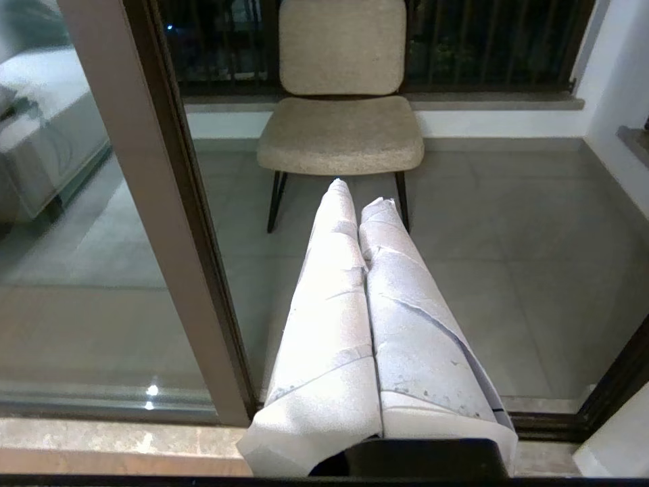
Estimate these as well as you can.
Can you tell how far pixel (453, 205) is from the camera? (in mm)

1928 mm.

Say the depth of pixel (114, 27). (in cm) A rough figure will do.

51 cm.

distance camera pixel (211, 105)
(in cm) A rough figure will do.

221 cm.

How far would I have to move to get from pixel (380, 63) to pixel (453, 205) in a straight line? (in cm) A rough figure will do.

68 cm.

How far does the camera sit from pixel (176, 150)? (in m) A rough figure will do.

0.65 m.

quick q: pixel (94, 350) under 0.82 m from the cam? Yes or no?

No.

